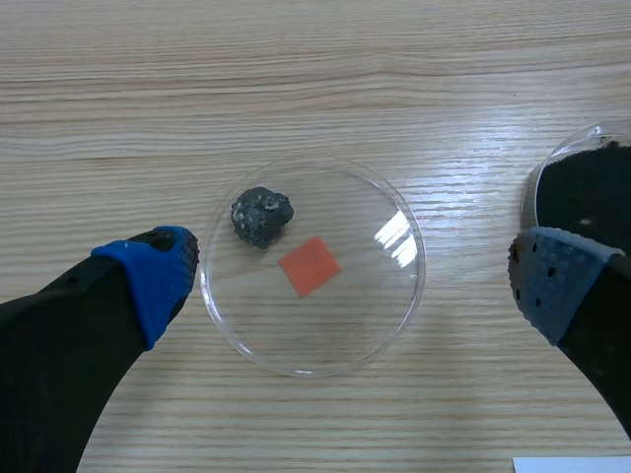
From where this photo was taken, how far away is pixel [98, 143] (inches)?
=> Roughly 7 inches.
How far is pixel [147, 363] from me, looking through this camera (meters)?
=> About 0.16 meters.
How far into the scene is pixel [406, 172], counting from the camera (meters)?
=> About 0.18 meters.
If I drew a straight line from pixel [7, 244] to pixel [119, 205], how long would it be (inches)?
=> Looks like 2 inches.
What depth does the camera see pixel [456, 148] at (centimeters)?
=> That's 18 centimeters.
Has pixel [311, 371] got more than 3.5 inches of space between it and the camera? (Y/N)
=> Y
